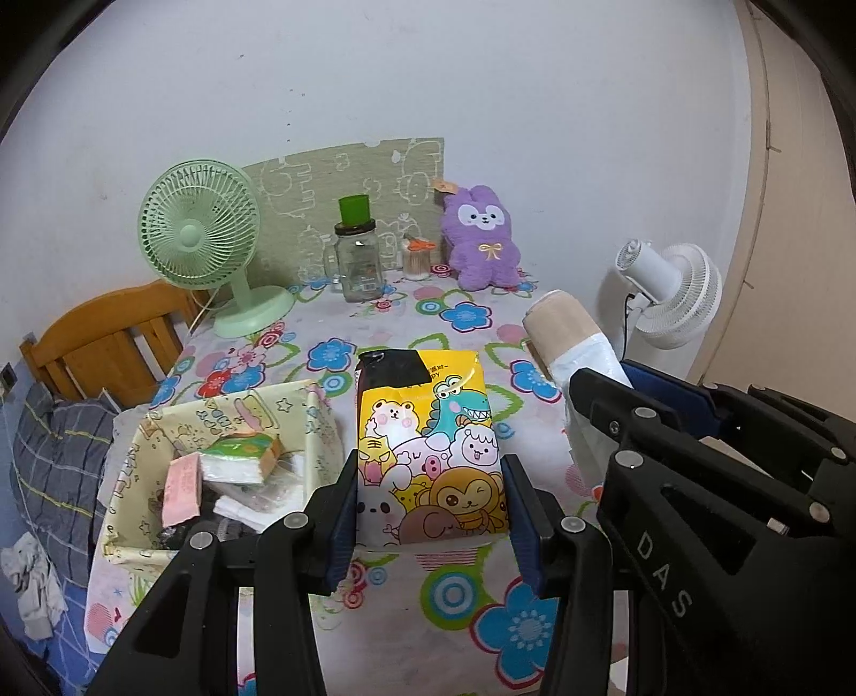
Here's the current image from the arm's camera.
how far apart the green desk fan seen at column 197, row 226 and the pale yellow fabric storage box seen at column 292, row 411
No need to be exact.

33 centimeters.

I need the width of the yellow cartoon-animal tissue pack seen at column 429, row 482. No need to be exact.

5 centimeters.

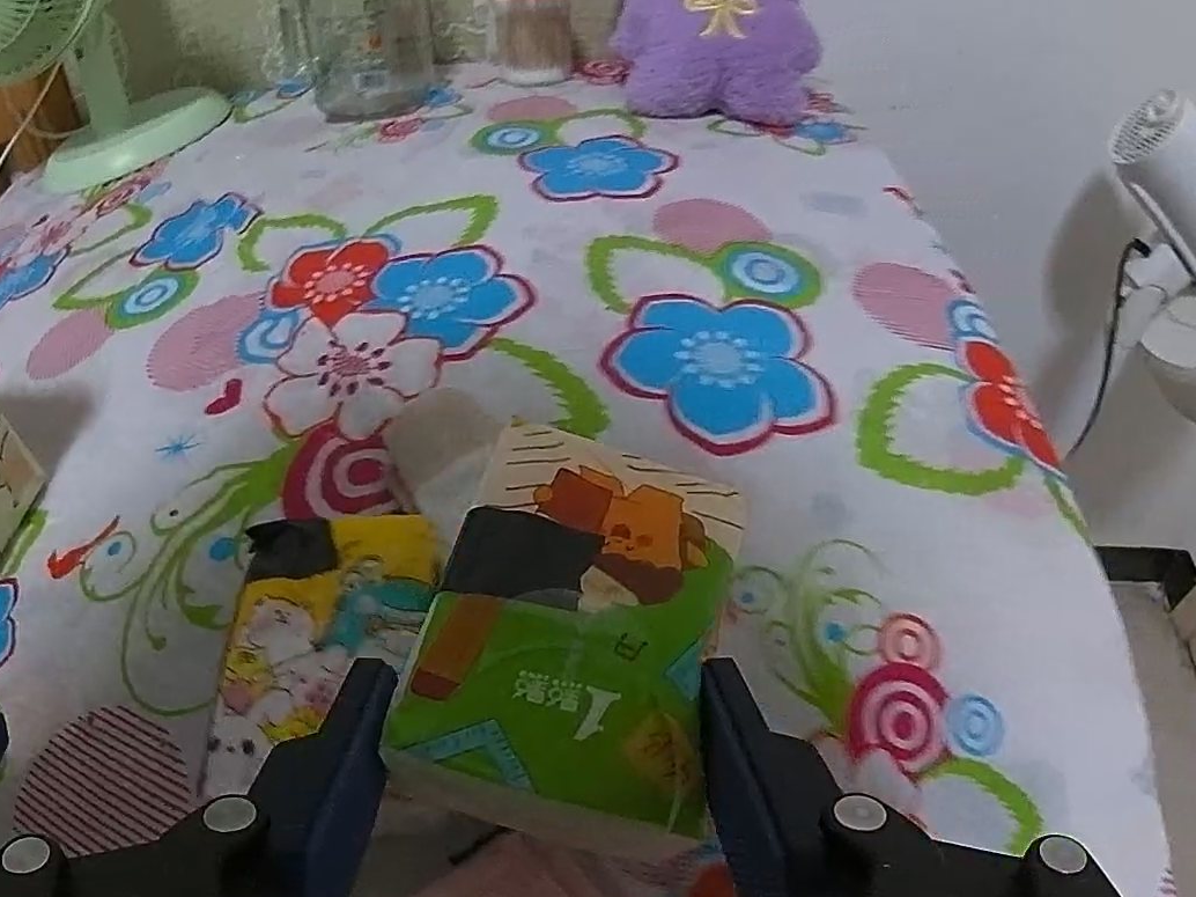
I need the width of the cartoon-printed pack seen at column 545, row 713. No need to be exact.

4 centimeters.

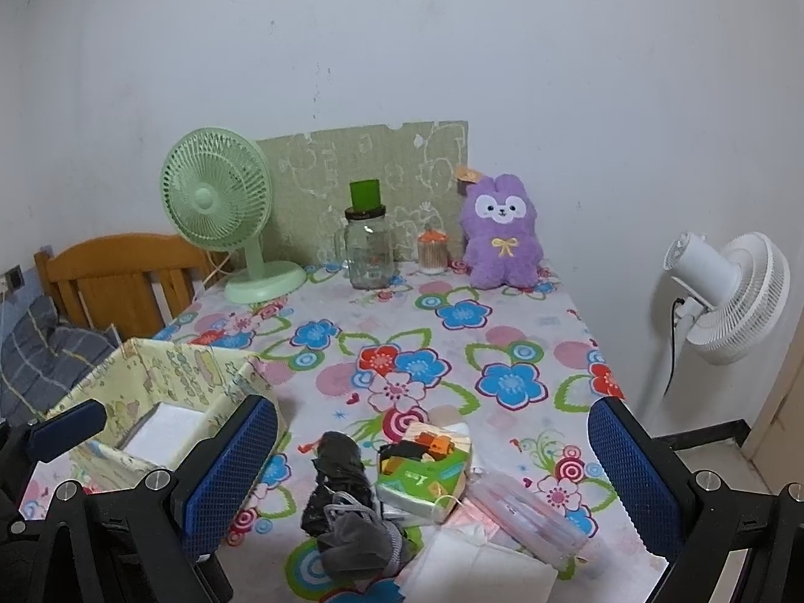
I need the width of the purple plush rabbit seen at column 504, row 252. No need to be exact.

12 centimeters.

